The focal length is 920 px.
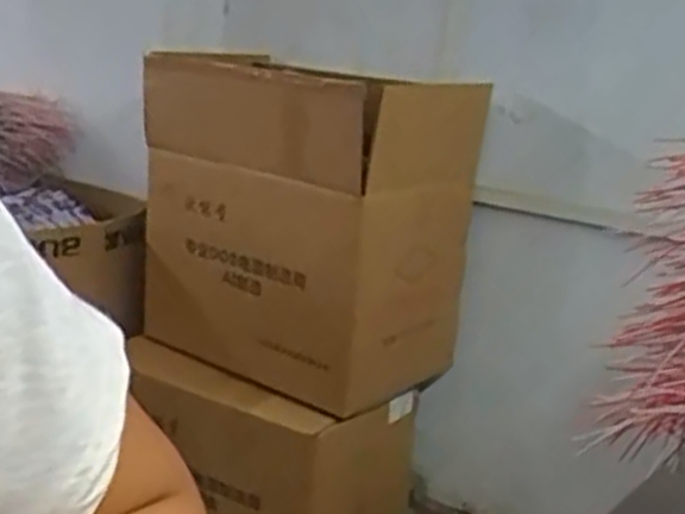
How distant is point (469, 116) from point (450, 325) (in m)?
0.404

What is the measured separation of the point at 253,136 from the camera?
1.509 m

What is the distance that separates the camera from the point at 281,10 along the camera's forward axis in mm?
1946

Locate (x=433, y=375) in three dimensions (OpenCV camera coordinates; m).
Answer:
(0.160, 0.209, 1.612)

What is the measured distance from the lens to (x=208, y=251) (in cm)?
153.1

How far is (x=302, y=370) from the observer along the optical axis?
4.639ft

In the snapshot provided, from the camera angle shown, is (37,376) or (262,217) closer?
(37,376)

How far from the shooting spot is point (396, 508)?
1.500 meters

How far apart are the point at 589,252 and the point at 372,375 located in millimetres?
432

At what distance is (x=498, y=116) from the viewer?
62.18 inches

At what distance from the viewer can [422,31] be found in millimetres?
1789

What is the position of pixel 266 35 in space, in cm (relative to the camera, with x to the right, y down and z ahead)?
(-16.1, -47.5, 196.1)

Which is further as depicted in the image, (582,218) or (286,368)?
(286,368)

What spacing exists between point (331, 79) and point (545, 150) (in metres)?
0.360

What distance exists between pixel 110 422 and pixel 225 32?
174.7 centimetres

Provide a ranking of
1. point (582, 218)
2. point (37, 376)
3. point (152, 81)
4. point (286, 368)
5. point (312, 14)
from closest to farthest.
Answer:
point (37, 376)
point (582, 218)
point (286, 368)
point (152, 81)
point (312, 14)

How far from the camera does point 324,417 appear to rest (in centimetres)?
138.3

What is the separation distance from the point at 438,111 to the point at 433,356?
0.469m

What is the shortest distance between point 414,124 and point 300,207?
0.233 metres

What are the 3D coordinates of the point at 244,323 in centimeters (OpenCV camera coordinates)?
(-15.9, 10.7, 148.6)

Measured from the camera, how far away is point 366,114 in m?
1.351

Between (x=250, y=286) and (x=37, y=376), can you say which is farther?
(x=250, y=286)

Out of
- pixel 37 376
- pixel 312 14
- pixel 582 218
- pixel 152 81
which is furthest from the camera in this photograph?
pixel 312 14
